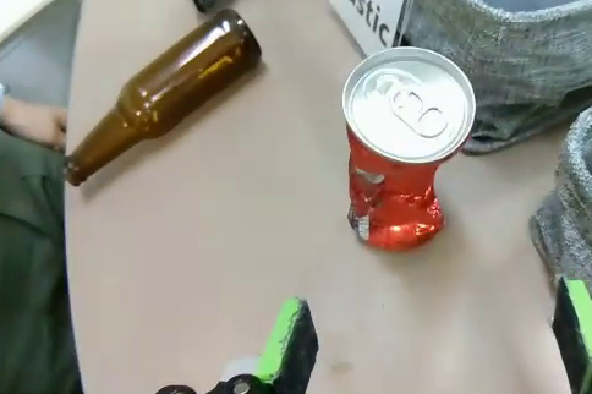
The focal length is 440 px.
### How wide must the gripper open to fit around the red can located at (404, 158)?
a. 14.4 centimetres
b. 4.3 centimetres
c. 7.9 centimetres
b

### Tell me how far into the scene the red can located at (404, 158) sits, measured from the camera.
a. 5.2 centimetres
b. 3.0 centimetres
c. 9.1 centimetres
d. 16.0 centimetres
d

